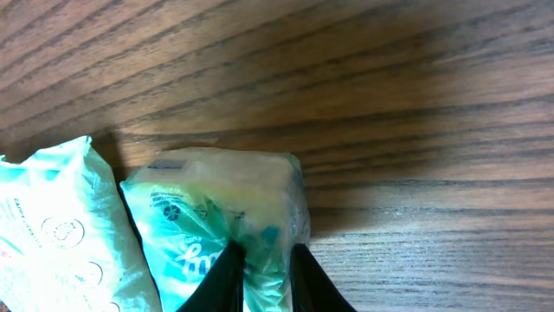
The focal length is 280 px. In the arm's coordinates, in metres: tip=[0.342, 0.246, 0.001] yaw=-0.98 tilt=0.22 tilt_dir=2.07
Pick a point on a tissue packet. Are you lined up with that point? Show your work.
Tissue packet: at (210, 196)
Spot straight below the gripper: (273, 258)
Gap right in the picture ≈ -0.017 m
Gap up in the picture ≈ 0.026 m
Picture right, in the arm's axes = (cos(yaw), sin(yaw)) = (cos(-0.98), sin(-0.98)) = (0.557, -0.830)
Picture up, in the arm's axes = (-sin(yaw), cos(yaw)) = (0.830, 0.557)
Move = gap right × picture right + gap up × picture up = -0.017 × (0.557, -0.830) + 0.026 × (0.830, 0.557) = (0.012, 0.029) m
Target = tip + move = (0.342, 0.246) + (0.012, 0.029) = (0.354, 0.275) m
Length of the move = √(0.012² + 0.029²) = 0.031 m
Lined up (within 0.02 m)? 0.031 ≥ 0.02, so no
